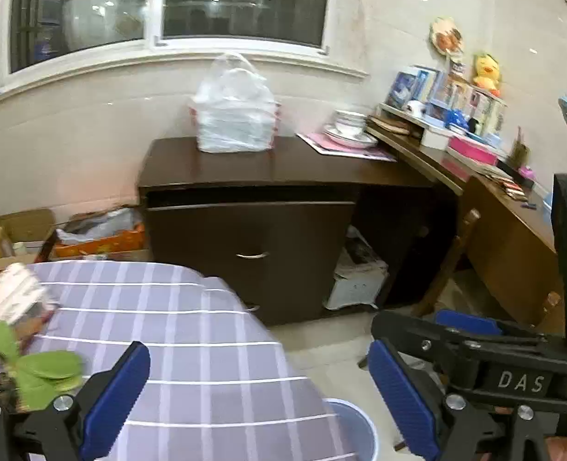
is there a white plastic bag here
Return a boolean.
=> True
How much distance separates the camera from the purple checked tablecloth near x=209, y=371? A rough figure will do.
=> 213 mm.
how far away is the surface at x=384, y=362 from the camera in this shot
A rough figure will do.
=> 93 mm.
